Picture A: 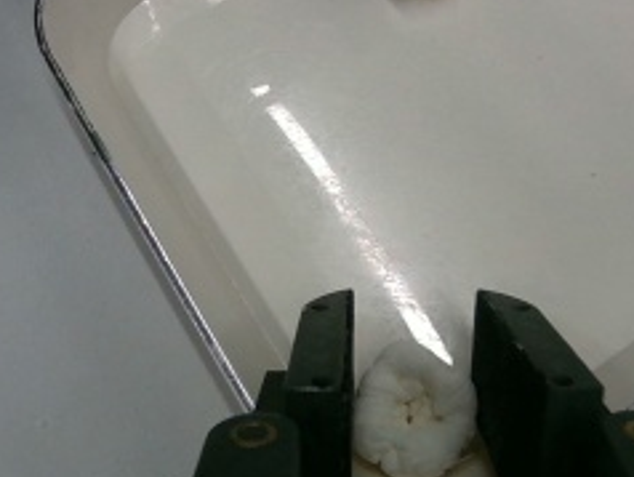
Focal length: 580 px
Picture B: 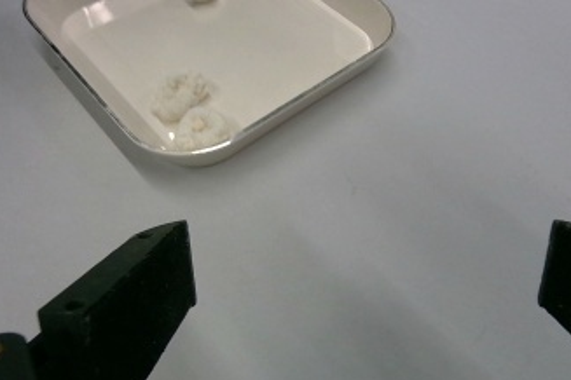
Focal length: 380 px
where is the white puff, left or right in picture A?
right
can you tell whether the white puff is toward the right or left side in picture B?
left
